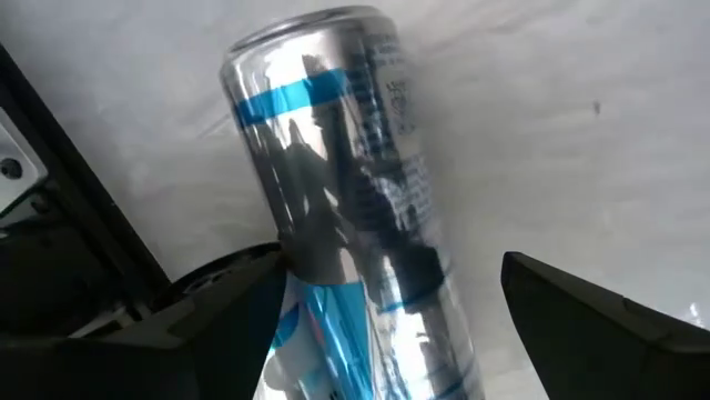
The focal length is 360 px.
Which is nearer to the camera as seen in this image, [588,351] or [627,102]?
[588,351]

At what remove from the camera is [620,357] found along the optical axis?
0.063 metres

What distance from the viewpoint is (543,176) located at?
0.410 feet

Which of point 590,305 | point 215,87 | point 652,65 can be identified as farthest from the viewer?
point 215,87

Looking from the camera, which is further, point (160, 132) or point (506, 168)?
point (160, 132)

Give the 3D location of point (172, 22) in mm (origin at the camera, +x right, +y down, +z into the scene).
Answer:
(-71, -70, 137)

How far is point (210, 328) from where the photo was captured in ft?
0.208

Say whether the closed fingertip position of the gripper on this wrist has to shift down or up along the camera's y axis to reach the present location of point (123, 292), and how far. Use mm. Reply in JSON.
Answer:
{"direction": "down", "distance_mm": 21}

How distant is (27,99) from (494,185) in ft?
0.658

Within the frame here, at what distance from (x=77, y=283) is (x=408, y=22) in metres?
0.163

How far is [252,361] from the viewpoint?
8.2cm

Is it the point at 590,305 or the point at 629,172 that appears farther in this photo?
the point at 629,172

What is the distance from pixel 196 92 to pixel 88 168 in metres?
0.070

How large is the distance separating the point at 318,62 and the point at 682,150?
0.118m

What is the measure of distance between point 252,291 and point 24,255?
115 mm

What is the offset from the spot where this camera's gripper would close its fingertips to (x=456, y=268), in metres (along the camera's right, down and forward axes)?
(0.029, 0.007, 0.033)

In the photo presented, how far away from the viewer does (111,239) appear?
0.532 feet

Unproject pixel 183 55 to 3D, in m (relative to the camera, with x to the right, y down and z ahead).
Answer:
(-0.069, -0.058, 0.140)

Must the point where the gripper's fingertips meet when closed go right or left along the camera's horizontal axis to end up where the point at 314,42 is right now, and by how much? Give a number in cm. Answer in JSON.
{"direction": "left", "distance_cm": 2.0}

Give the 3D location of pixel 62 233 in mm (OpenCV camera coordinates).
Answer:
(-124, 13, 149)

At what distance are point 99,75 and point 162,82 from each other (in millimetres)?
31

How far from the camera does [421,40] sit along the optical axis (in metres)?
0.120

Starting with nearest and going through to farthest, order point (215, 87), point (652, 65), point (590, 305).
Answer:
point (590, 305)
point (652, 65)
point (215, 87)

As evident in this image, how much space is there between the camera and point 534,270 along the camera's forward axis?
8.9 centimetres

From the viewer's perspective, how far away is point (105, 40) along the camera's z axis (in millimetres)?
146

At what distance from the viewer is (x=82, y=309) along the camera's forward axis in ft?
0.501

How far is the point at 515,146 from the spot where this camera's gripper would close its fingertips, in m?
0.061
